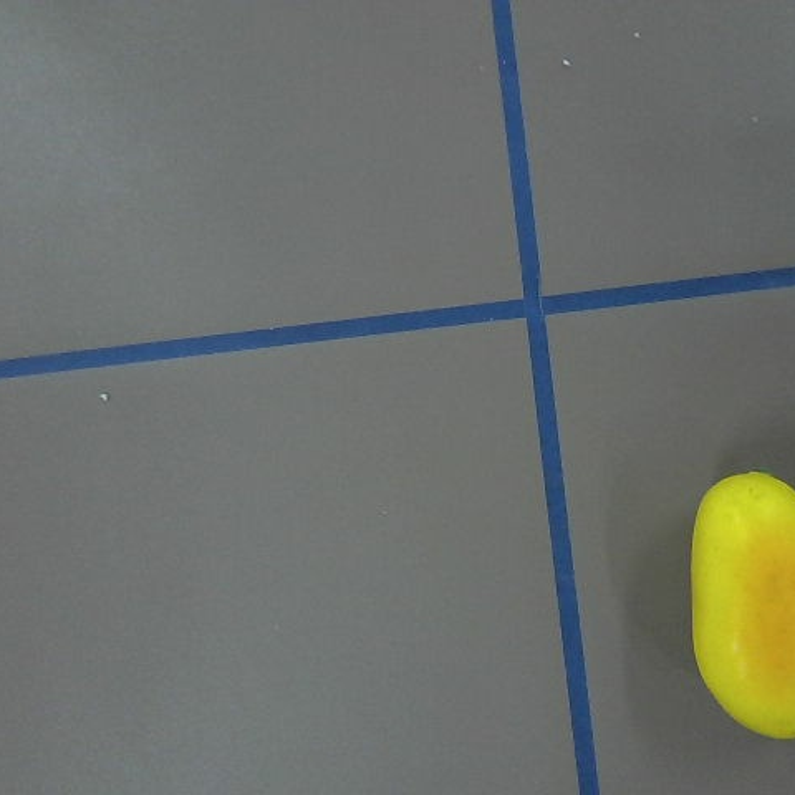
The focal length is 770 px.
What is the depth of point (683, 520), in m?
0.384
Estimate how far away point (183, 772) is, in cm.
39.6
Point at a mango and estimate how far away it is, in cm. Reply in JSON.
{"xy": [764, 605], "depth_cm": 32.6}
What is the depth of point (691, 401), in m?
0.385
